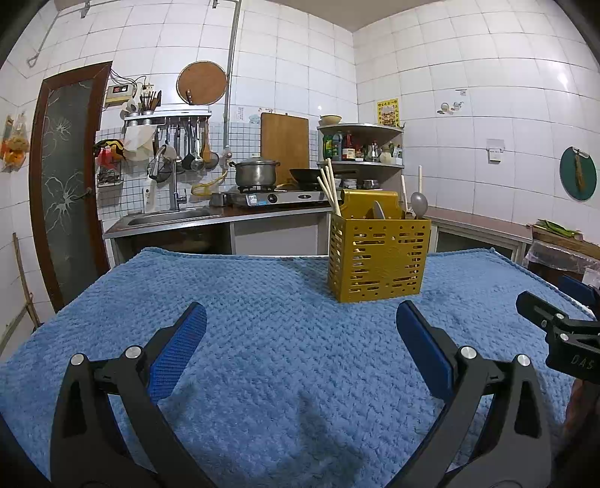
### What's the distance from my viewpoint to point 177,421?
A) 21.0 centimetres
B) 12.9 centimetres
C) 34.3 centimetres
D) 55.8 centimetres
B) 12.9 centimetres

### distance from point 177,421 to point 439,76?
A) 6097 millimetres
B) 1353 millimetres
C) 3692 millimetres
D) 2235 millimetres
D) 2235 millimetres

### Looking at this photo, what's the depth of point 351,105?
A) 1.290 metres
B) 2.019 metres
B) 2.019 metres

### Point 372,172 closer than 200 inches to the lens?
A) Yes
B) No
A) Yes

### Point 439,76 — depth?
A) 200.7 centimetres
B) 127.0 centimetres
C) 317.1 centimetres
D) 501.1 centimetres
B) 127.0 centimetres

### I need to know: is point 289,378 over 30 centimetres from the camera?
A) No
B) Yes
A) No

